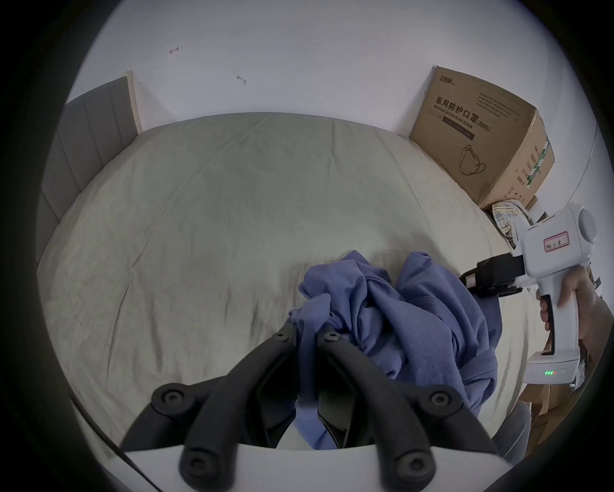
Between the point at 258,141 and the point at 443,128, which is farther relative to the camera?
the point at 443,128

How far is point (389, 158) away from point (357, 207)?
1.093ft

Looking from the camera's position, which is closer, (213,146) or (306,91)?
(213,146)

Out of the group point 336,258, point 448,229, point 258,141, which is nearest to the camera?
point 336,258

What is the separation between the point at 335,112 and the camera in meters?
0.72

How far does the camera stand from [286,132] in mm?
499

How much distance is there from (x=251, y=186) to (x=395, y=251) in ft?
0.88

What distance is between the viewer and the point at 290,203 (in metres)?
0.29

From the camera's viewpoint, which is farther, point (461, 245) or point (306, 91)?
point (306, 91)

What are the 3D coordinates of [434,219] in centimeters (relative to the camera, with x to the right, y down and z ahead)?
(28.3, -5.9, 33.8)

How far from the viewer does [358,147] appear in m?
0.50

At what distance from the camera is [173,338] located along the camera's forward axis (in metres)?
0.14

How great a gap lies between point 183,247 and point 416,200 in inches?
18.43

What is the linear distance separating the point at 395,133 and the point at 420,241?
2.753 feet

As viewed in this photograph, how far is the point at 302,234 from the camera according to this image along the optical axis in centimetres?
25.5

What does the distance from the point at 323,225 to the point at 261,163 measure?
0.21m

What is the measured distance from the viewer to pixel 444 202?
1.320 ft

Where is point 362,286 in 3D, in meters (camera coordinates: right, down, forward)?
(0.051, 0.037, 0.162)

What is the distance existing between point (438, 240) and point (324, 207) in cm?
23.9

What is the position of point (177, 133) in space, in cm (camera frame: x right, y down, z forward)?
(-48.9, -42.8, 47.9)

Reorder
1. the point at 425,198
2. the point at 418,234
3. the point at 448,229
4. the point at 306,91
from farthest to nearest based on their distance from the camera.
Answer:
the point at 306,91
the point at 425,198
the point at 448,229
the point at 418,234

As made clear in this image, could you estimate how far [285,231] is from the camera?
253mm

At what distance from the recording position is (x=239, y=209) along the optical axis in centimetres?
26.8
